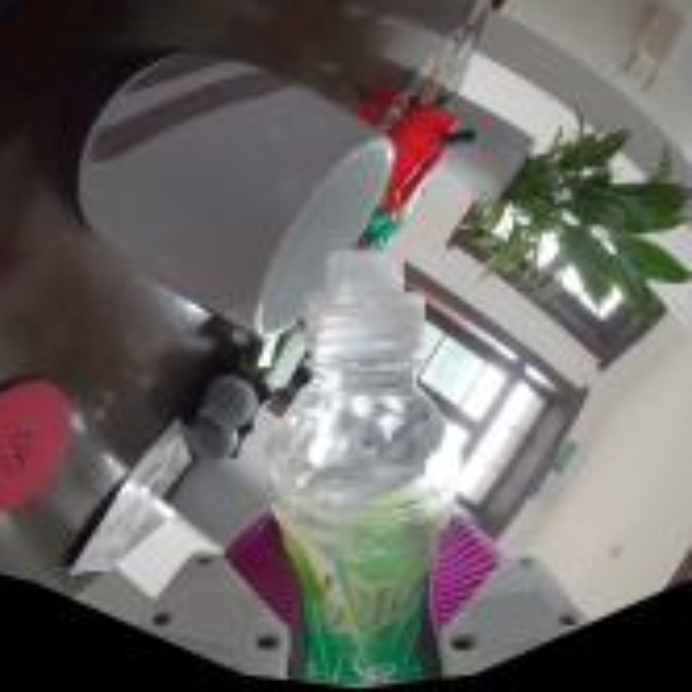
Give me the depth of the spot at (x=548, y=306). -> The photo places the spot at (x=548, y=306) at a depth of 10.1 ft.
How far away from the viewer does the spot at (x=452, y=177) sit? -> The distance from the camera to the spot at (x=452, y=177) is 1.7 ft.
From the spot at (x=548, y=306), how far is the leafy green plant at (x=581, y=214)? -> Measured in 3D, the distance from the spot at (x=548, y=306) to the leafy green plant at (x=581, y=214) is 10.1 ft.
Guess how far the leafy green plant at (x=581, y=214) is from the lens. -> The camera is separated from the leafy green plant at (x=581, y=214) by 1.4 ft.
Depth of the spot at (x=248, y=206) from the viewer? -> The z-distance from the camera to the spot at (x=248, y=206) is 0.3 ft.
Is the spot at (x=198, y=464) nearer to the camera than the spot at (x=464, y=443), or the other way round? -> Of the two, the spot at (x=464, y=443) and the spot at (x=198, y=464), the one nearest the camera is the spot at (x=198, y=464).
How much distance separates the camera from the spot at (x=485, y=493)? -> The z-distance from the camera to the spot at (x=485, y=493) is 11.5 ft.
